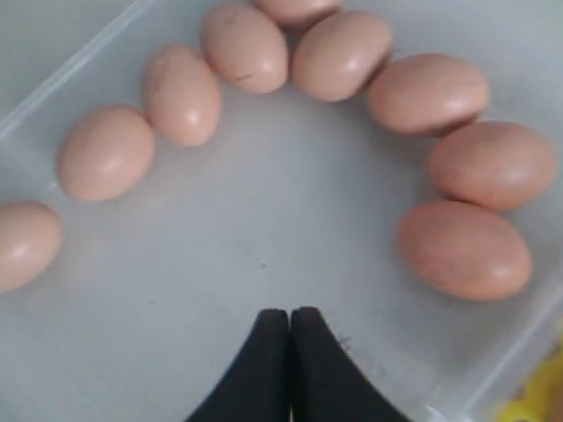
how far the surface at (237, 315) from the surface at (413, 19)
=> approximately 20.6cm
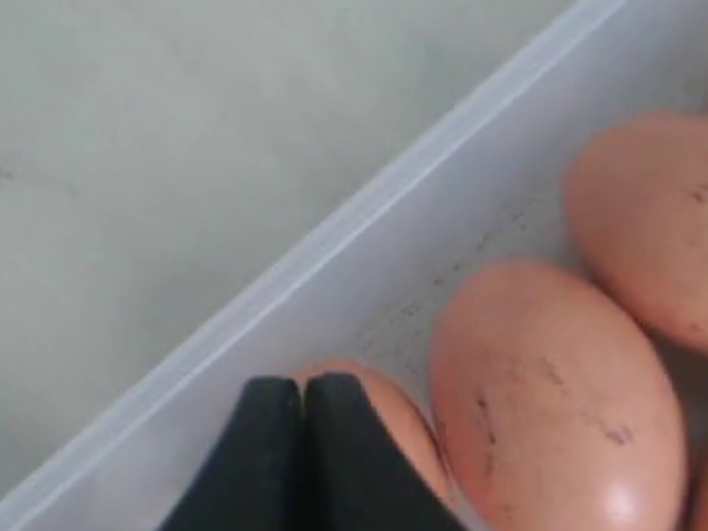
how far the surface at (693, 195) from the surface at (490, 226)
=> approximately 6.4cm
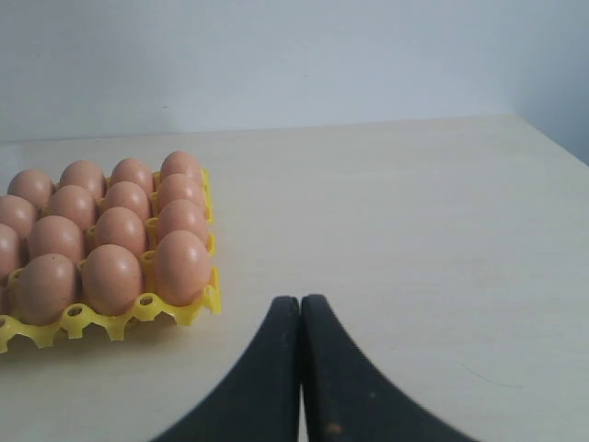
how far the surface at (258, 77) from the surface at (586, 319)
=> approximately 50.6cm
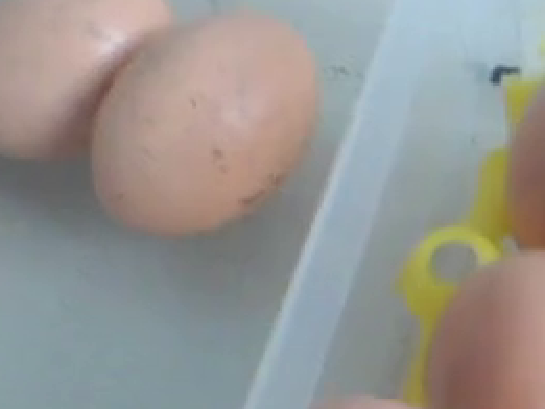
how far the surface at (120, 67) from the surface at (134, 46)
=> approximately 0.6cm
